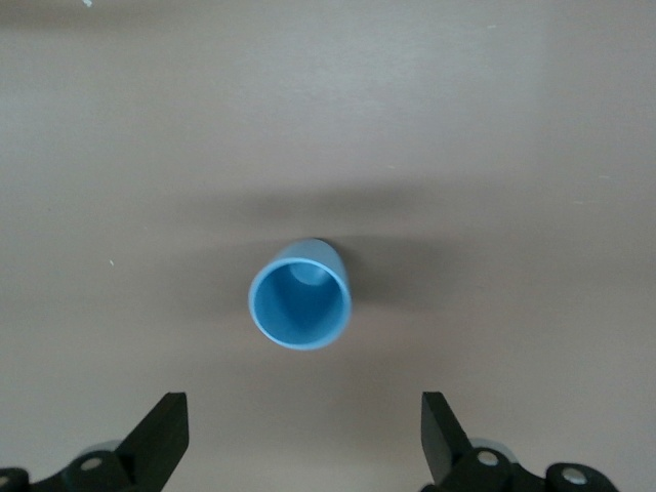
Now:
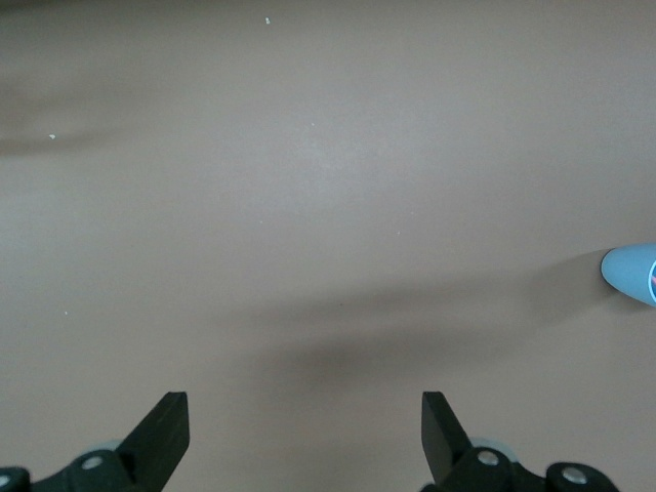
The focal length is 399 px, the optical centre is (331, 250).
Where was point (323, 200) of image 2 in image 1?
[483, 148]
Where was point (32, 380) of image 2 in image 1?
[67, 341]
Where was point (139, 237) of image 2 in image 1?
[214, 174]
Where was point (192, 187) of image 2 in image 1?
[296, 108]
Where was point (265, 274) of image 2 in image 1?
[385, 241]
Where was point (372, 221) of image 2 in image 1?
[544, 185]
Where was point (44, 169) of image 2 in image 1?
[76, 59]
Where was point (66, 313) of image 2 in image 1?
[109, 265]
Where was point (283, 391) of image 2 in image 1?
[383, 381]
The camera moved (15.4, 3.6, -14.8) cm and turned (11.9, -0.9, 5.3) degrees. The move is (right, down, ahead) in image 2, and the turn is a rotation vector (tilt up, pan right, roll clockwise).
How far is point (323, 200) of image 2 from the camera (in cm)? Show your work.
Match in image 1: (483, 148)
Lens distortion: small
Without the rotation = (483, 148) rotated by (-11.9, 0.9, -5.3) degrees = (479, 219)
Disparity in x = 479 - 323 = 156 px
Pixels from centre = 479 - 331 = 148 px
Depth = (focal length * move right - pixels from centre * move ahead) / disparity = (399 * 15.4 - 148 * (-14.8)) / 156 = (6144.6 - (-2190.4)) / 156 = 8335 / 156 = 53.4 cm
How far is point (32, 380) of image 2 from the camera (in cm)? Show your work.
Match in image 1: (67, 341)
Lens distortion: small
Without the rotation = (67, 341) rotated by (-11.9, 0.9, -5.3) degrees = (69, 459)
Disparity in y = 459 - 380 = 79 px
Pixels from centre = 459 - 250 = 209 px
Depth = (focal length * move down - pixels from centre * move ahead) / disparity = (399 * 3.6 - 209 * (-14.8)) / 79 = (1436.4 - (-3093.2)) / 79 = 4529.6 / 79 = 57.3 cm
